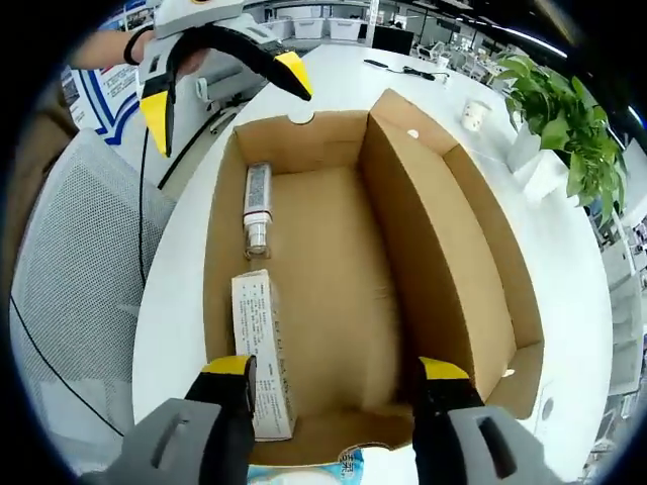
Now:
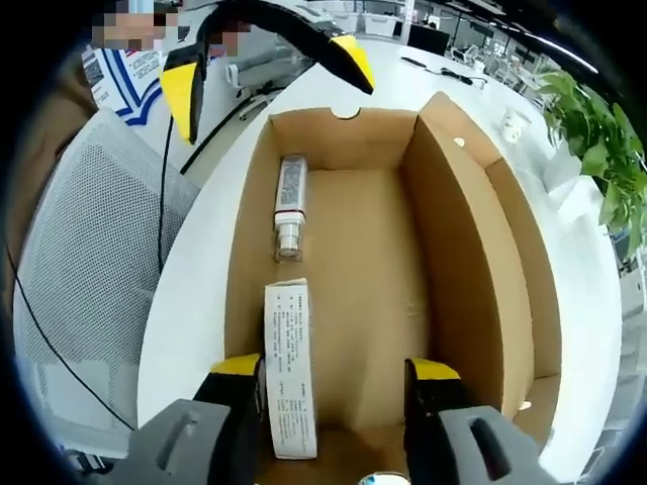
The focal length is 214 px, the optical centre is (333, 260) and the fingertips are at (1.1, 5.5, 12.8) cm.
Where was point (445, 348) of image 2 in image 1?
[413, 324]
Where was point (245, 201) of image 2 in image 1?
[215, 207]
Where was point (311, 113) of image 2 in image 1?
[271, 122]
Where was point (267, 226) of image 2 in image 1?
[237, 228]
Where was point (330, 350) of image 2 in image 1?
[301, 336]
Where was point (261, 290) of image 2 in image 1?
[228, 283]
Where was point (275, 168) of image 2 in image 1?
[242, 175]
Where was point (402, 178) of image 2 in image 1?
[361, 174]
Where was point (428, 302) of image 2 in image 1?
[393, 285]
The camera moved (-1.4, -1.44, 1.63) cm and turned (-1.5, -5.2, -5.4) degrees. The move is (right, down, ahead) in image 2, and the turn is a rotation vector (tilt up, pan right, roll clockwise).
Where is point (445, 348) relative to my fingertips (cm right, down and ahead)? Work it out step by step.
Same point in image 1: (413, 324)
Lens distortion: too large to triangulate
Estimated depth ~ 15.4 cm
Right of the camera ~ 9.5 cm
Down from the camera ~ 7.5 cm
From the fingertips = (right, down, depth) - fingertips = (9.5, 7.5, 15.4) - (1.1, 5.5, 12.8) = (8.4, 2.0, 2.6) cm
If I closed now, would that point be between the fingertips? no
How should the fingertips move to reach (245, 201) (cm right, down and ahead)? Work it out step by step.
Same point in image 1: (215, 207)
Lens distortion: too large to triangulate
Estimated depth ~ 13.3 cm
Right of the camera ~ -6.1 cm
Down from the camera ~ -4.1 cm
From the fingertips = (right, down, depth) - fingertips = (-6.1, -4.1, 13.3) - (1.1, 5.5, 12.8) = (-7.2, -9.6, 0.5) cm
If I closed now, would that point be between the fingertips? no
